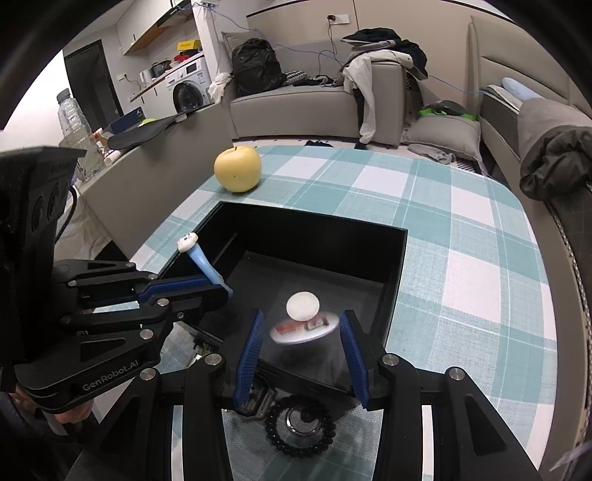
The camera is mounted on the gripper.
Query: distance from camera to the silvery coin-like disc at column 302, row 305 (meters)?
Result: Looking through the camera, the silvery coin-like disc at column 302, row 305 is about 0.201 metres away.
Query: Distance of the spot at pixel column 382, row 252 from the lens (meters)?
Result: In this image, the depth of the spot at pixel column 382, row 252 is roughly 0.174 metres.
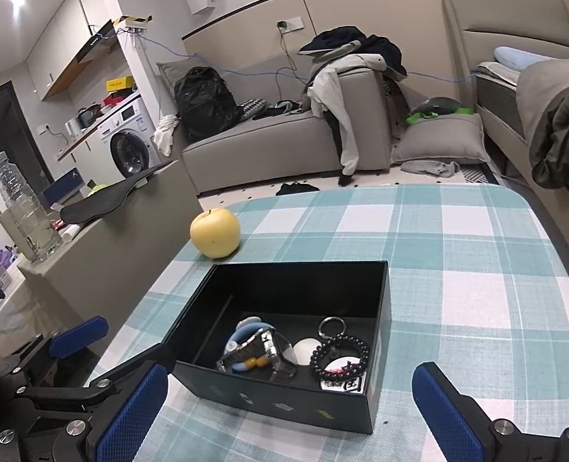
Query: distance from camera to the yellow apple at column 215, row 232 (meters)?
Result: Looking through the camera, the yellow apple at column 215, row 232 is about 0.407 metres away.
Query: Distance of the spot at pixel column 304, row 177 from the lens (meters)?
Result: In this image, the depth of the spot at pixel column 304, row 177 is roughly 1.546 metres.
